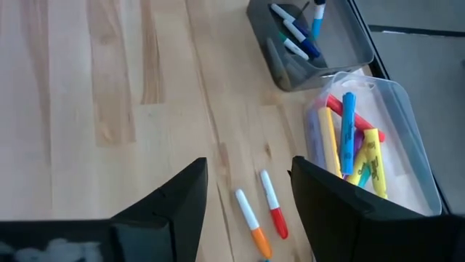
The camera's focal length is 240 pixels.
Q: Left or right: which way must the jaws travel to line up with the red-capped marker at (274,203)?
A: right
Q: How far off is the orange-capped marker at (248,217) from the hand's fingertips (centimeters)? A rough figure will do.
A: 20 cm
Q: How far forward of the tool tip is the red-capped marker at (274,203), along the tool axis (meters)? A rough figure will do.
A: 0.16 m
